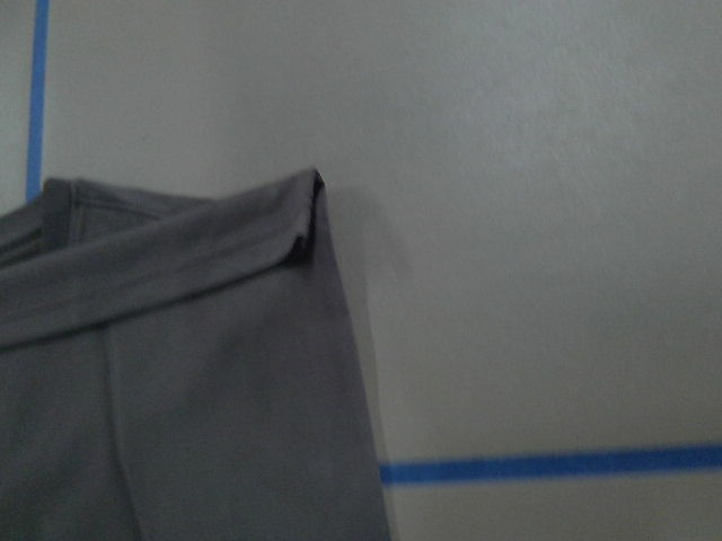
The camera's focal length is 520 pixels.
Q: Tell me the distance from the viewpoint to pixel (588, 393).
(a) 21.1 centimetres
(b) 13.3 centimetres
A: a
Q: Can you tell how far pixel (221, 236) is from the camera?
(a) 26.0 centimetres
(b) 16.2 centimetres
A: a
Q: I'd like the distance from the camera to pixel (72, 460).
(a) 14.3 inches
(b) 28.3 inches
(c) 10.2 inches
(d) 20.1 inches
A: c
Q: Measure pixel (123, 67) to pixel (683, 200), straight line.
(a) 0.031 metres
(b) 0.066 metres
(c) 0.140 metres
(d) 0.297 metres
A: d
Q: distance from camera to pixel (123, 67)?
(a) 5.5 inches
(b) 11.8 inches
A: b
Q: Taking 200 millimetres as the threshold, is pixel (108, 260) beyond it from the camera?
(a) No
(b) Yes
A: b
